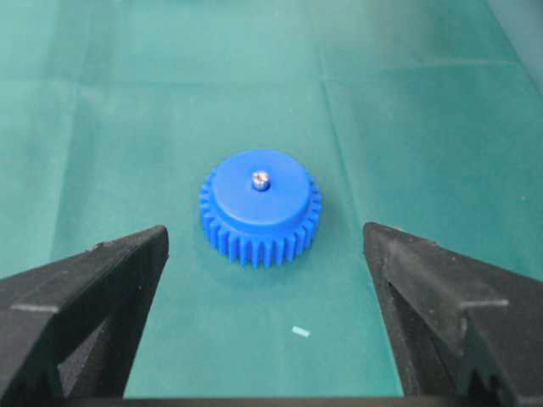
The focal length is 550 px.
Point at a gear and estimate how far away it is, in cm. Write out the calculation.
Pixel: (260, 207)
Edges: (200, 208), (320, 208)
Size in pixels = 320 - 200 = 120 px
Actual size ~ 8.7 cm
Distance from the camera = focal length * actual size / size in pixels = 550 * 8.7 / 120 = 39.9 cm
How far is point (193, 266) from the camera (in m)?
0.403
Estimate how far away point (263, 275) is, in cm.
40.0
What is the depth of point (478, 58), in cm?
55.8
